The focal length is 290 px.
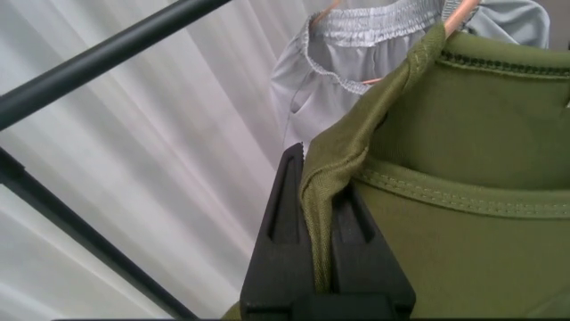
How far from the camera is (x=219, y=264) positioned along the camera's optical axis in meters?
1.179

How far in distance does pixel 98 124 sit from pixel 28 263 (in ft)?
1.514

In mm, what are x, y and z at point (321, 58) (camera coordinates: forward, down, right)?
(472, -171, 62)

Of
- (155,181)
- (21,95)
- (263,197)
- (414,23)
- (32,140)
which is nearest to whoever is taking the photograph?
(21,95)

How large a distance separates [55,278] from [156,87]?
674mm

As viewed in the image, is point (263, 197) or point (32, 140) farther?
point (263, 197)

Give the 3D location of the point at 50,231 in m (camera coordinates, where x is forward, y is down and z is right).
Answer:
(0.824, 0.194, -0.668)

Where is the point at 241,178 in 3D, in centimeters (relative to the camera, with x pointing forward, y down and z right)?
(110.7, 5.9, -15.7)

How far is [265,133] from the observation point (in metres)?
1.085

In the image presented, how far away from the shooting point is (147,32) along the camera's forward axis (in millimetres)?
332

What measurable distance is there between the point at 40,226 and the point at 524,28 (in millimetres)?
1140

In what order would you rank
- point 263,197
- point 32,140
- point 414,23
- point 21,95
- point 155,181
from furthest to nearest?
1. point 263,197
2. point 155,181
3. point 32,140
4. point 414,23
5. point 21,95

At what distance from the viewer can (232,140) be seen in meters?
1.040

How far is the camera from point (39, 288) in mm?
883

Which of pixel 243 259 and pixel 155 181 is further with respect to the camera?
pixel 243 259

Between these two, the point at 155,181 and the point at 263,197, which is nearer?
the point at 155,181

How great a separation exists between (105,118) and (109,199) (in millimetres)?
260

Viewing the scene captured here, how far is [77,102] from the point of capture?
0.792 m

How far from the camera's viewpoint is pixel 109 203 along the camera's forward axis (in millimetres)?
923

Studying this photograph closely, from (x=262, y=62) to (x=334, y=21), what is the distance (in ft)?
1.950

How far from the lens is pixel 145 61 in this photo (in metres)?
0.837

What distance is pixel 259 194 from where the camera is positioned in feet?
3.810

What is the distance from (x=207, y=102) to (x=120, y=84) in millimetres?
258
